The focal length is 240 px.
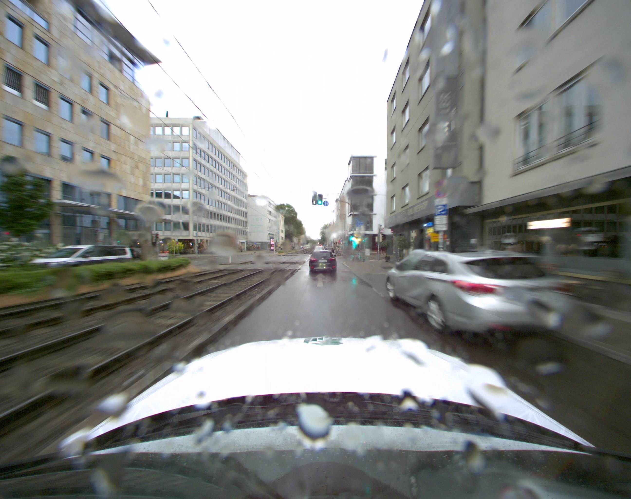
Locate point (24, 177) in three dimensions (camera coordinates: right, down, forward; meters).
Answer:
(-16.14, -3.77, 12.89)

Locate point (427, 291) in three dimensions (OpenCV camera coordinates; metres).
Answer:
(2.11, 0.83, 4.62)

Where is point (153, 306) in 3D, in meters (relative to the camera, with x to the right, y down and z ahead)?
(-4.76, 1.64, 6.75)

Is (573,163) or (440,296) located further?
(573,163)

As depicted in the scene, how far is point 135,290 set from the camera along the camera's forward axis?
9.40 metres

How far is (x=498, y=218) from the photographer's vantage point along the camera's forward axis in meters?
8.90

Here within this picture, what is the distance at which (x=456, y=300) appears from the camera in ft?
12.3

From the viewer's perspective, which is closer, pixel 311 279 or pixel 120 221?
pixel 311 279

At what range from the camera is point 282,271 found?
56.6 feet

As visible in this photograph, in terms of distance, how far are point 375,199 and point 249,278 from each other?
32.5m

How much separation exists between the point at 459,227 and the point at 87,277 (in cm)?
1638

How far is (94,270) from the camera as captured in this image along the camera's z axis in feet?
30.0

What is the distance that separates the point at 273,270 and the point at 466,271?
15.5 metres

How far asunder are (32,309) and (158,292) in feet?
9.67

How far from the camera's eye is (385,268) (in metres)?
16.8

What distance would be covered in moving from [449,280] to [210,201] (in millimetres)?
63055

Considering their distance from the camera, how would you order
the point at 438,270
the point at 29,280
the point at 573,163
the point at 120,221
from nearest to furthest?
the point at 438,270 → the point at 573,163 → the point at 29,280 → the point at 120,221

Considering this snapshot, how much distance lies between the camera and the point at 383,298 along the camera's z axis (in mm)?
6986

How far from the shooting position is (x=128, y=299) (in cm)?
723

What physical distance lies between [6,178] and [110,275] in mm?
10250

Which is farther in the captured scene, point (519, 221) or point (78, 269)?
point (519, 221)

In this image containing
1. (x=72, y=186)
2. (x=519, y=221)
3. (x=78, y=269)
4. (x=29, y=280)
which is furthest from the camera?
(x=72, y=186)

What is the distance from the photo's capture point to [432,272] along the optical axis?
4.68 meters
